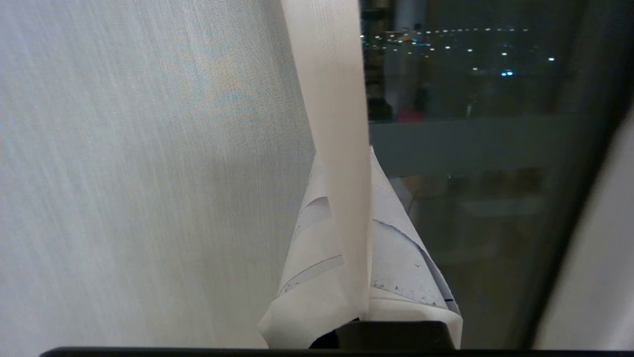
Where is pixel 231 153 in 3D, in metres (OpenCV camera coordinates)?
(-0.110, -0.035, 0.400)

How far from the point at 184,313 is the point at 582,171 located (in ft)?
2.14

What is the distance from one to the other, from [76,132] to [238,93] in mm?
196

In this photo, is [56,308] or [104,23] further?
[56,308]

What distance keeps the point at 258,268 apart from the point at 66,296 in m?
0.29

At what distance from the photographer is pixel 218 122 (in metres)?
0.38

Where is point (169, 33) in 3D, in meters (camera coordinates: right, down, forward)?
(-0.160, -0.158, 0.340)

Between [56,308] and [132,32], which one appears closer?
[132,32]

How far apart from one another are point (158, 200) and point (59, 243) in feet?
0.51

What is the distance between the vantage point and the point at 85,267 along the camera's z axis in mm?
454

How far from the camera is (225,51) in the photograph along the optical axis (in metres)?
0.35

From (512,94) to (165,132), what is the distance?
43.9cm

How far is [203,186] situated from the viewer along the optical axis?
0.42m

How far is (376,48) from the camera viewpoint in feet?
1.21

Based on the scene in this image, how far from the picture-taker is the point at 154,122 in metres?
0.38

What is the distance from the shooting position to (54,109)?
0.36 metres

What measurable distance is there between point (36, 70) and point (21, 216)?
19.6 centimetres

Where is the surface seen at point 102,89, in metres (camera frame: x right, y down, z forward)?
(-0.243, -0.104, 0.356)

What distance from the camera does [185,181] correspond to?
0.41 meters

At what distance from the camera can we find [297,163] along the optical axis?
41.1cm
